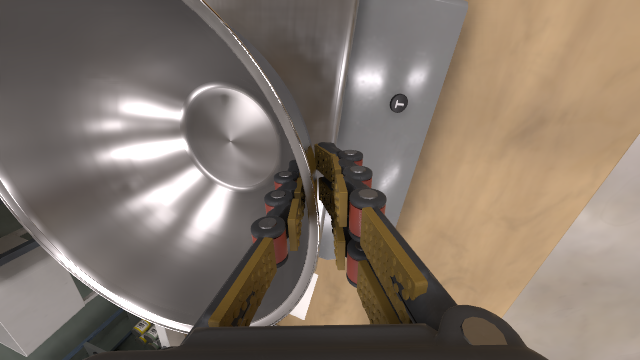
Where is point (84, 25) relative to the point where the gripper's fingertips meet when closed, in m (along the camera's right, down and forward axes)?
(-0.161, -0.108, 0.006)

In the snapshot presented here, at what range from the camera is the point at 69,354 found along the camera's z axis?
6.971ft

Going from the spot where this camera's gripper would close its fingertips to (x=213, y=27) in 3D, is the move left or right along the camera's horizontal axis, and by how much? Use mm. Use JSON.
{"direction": "left", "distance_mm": 41}

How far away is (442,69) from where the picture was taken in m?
0.24

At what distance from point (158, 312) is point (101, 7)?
0.23 metres

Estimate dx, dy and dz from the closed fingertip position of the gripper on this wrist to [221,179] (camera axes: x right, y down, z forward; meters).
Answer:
(-0.111, -0.001, 0.122)

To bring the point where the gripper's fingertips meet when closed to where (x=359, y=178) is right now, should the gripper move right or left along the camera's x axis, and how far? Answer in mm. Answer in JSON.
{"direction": "right", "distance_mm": 21}

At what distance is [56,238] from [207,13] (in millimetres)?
246

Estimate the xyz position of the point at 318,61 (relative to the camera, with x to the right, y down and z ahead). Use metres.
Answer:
(-0.001, -0.099, 0.212)

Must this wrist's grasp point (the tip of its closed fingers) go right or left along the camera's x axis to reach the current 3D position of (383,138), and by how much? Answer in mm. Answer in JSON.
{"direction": "right", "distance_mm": 68}

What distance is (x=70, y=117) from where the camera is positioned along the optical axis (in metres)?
0.22

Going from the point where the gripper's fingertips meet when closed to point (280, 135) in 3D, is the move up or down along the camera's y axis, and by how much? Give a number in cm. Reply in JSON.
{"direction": "up", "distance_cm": 4.4}

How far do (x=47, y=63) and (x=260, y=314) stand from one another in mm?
240

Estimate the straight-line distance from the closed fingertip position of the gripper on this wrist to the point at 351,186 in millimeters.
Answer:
58

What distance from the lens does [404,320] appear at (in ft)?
0.23

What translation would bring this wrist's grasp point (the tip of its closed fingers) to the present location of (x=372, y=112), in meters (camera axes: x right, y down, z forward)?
(0.053, -0.066, 0.076)

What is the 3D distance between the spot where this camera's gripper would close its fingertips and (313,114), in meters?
0.09

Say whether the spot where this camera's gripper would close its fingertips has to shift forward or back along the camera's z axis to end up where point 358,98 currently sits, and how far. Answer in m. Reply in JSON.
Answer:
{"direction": "forward", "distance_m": 0.066}

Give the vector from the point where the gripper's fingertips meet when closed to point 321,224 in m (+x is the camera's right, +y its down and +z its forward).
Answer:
(0.004, 0.050, 0.118)

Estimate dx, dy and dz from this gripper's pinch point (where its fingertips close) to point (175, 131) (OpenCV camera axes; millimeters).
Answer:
(-153, -53, 103)
